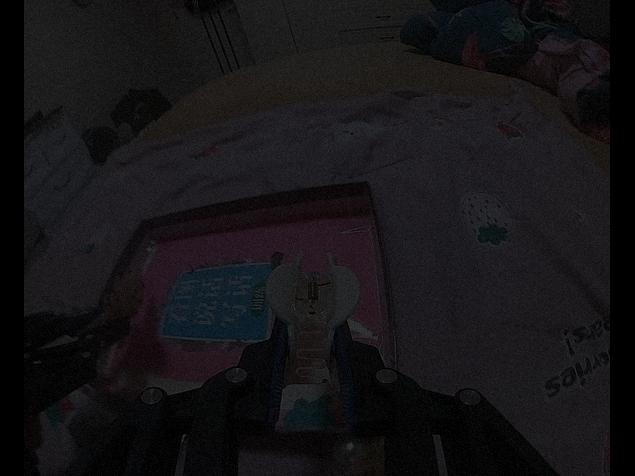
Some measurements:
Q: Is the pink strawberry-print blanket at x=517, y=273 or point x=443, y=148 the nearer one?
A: The pink strawberry-print blanket at x=517, y=273.
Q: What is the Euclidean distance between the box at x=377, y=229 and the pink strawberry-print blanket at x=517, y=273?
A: 13.6 cm.
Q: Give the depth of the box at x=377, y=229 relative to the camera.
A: 24.0 cm.
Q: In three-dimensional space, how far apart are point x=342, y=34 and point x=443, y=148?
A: 227.3 cm.
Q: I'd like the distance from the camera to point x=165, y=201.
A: 39.0 cm.
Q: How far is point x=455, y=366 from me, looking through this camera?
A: 16.5 cm.
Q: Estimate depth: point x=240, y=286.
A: 25.9 cm.
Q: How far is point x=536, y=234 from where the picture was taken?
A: 21.3 cm.
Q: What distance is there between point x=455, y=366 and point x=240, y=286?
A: 20.3 cm.
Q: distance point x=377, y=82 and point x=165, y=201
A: 60.1 cm.
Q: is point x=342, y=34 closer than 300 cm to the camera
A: Yes.
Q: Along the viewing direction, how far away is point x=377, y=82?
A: 65.4 cm.
